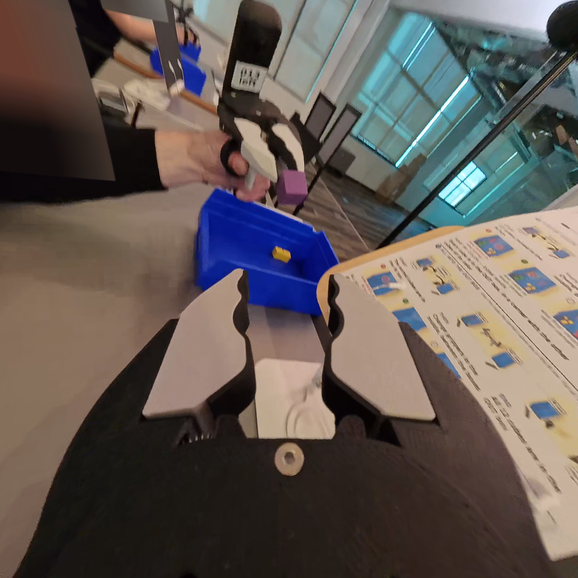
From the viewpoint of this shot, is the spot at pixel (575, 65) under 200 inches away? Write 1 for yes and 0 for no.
1
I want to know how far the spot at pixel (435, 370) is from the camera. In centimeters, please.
I'd estimate 7.4 centimeters.
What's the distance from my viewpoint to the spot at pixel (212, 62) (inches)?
I'd say 148.3 inches.
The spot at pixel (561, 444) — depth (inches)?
Looks like 7.5 inches.
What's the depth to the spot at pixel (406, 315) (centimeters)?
It's roughly 27.8 centimeters from the lens.
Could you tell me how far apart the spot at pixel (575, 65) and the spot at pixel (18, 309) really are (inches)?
About 162.4 inches.
